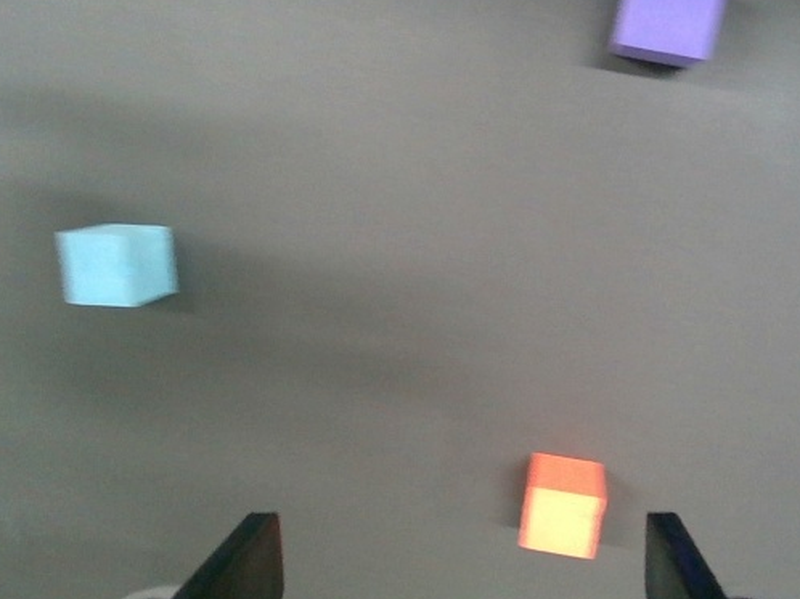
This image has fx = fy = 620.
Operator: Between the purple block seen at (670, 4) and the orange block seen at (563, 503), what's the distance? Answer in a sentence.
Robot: As the crow flies, the purple block seen at (670, 4) to the orange block seen at (563, 503) is 15.5 in.
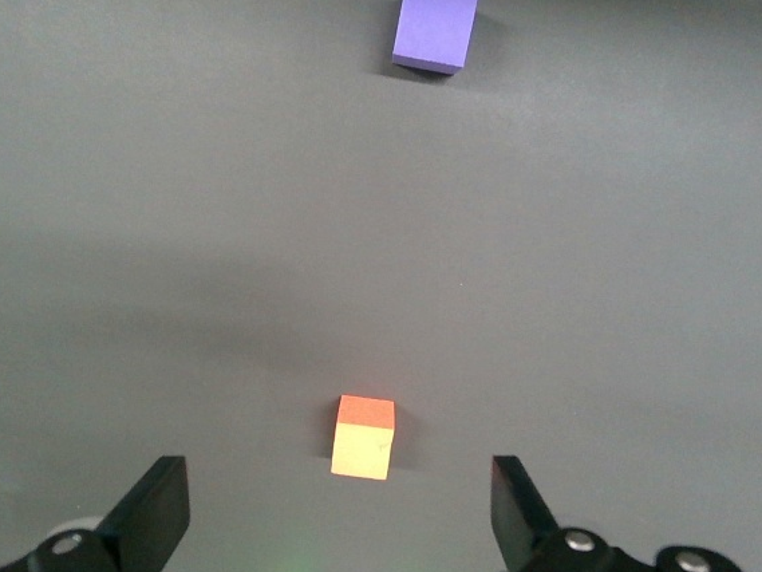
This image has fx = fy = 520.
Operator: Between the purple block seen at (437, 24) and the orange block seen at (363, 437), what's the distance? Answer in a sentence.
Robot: As the crow flies, the purple block seen at (437, 24) to the orange block seen at (363, 437) is 15.5 in.
